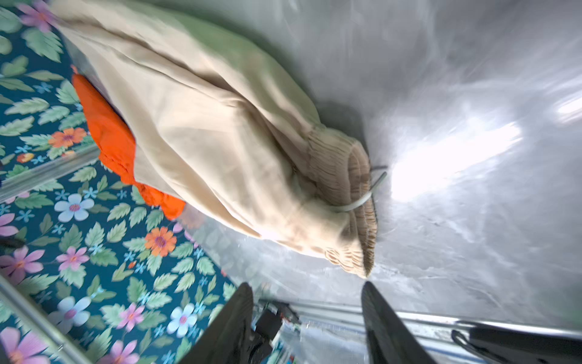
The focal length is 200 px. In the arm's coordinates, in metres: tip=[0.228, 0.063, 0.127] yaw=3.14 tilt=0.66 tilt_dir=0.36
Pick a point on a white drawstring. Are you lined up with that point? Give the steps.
White drawstring: pixel (356, 203)
Going straight down, the gripper lands at: (383, 165)
Gap right in the picture ≈ -0.007 m
Gap up in the picture ≈ -0.021 m
Picture right, in the arm's axes = (cos(yaw), sin(yaw)) = (cos(3.14), sin(3.14)) = (-1.000, 0.002)
Picture up, in the arm's axes = (-sin(yaw), cos(yaw)) = (-0.002, -1.000)
Move = gap right × picture right + gap up × picture up = -0.007 × (-1.000, 0.002) + (-0.021) × (-0.002, -1.000) = (0.007, 0.021) m
Goal = tip + move = (0.228, 0.063) + (0.007, 0.021) = (0.235, 0.084) m
Length of the move = √(0.007² + 0.021²) = 0.022 m
Lined up (within 0.02 m)? 0.022 ≥ 0.02, so no
